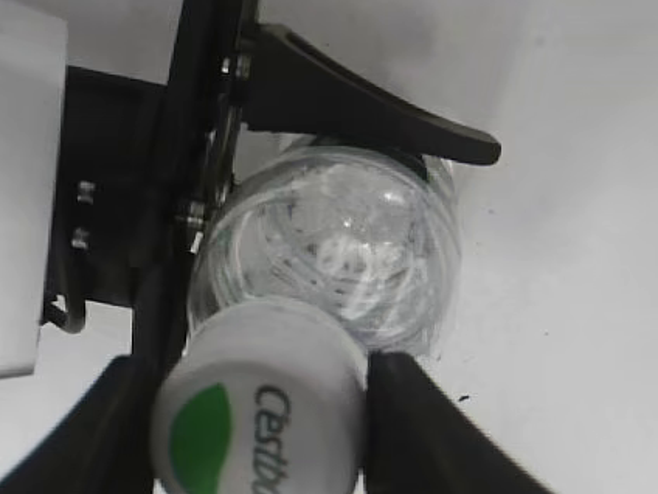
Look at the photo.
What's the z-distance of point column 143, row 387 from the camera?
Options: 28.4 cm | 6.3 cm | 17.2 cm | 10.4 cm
10.4 cm
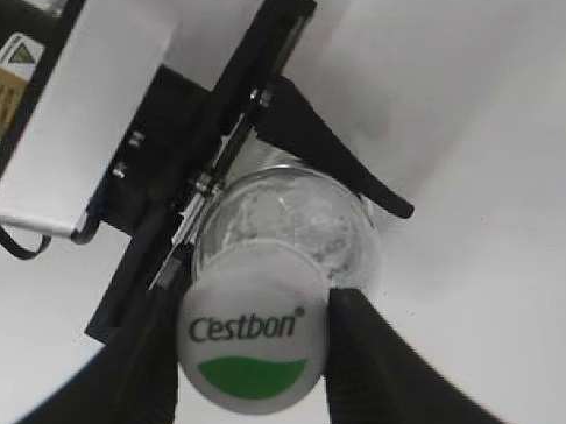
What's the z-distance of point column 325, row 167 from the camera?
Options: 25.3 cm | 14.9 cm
14.9 cm
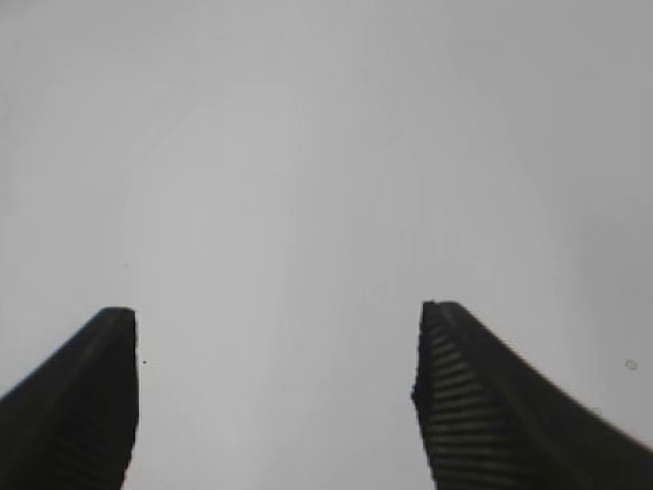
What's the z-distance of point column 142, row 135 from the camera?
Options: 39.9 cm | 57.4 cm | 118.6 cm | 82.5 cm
39.9 cm
